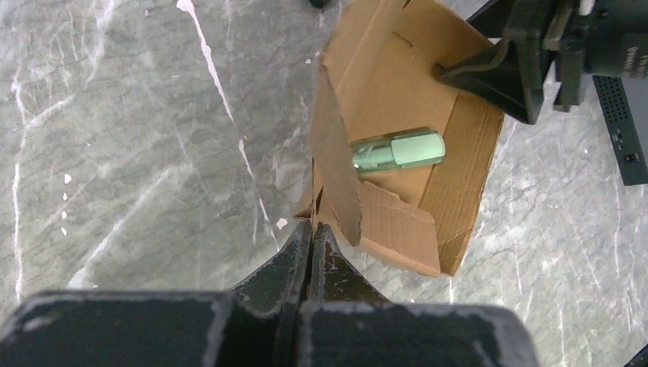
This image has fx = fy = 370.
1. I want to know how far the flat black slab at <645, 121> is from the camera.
38.0 centimetres
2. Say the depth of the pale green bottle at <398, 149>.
27.2 centimetres
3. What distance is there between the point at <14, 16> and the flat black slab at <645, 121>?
54.6 centimetres
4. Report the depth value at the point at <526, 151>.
34.5 centimetres
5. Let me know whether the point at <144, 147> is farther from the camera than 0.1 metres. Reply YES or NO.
YES
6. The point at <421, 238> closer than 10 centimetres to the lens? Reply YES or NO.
NO
